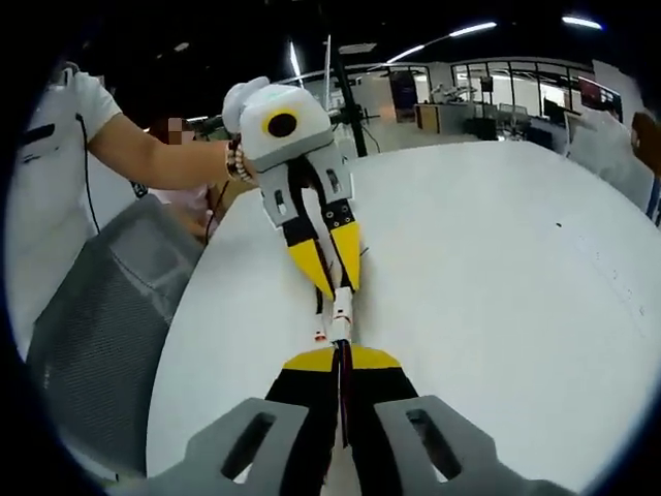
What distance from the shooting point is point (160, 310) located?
251 mm

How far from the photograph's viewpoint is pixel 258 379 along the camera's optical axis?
0.507 ft

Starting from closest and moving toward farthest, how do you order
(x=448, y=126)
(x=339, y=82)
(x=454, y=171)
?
(x=454, y=171), (x=339, y=82), (x=448, y=126)

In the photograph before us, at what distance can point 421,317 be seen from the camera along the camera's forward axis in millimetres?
173

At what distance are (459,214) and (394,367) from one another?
26.6 cm

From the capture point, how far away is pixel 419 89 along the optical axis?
4.286 metres

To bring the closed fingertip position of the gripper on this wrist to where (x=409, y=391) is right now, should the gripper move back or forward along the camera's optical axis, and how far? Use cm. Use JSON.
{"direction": "back", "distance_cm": 6.4}

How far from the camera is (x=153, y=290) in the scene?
0.829 feet

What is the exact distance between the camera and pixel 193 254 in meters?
0.341

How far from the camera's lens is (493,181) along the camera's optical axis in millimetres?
338

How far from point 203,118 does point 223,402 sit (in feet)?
21.661

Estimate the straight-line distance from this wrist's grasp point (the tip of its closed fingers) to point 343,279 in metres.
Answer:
0.047

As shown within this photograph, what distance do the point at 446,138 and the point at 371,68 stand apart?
3.009m

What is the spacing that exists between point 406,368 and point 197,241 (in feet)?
1.336

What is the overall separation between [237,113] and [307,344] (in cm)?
20.8

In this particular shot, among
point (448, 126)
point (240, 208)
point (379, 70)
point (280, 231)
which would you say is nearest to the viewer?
point (280, 231)

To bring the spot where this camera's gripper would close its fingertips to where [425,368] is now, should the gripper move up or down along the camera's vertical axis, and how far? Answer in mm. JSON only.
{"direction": "down", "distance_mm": 32}

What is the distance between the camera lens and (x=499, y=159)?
1.415 ft

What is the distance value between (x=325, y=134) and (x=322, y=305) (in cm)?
15.7

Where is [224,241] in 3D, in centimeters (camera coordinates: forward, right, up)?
(37.2, -21.6, 1.9)

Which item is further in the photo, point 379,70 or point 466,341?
point 379,70

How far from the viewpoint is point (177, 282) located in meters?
0.295

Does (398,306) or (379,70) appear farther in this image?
(379,70)

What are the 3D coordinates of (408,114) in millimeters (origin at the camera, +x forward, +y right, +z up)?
(4802, 1862, 3686)

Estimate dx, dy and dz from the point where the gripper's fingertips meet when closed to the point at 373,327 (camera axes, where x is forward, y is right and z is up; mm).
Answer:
(50, 18, -9)

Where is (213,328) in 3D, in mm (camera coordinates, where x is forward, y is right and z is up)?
(210, -144, -88)
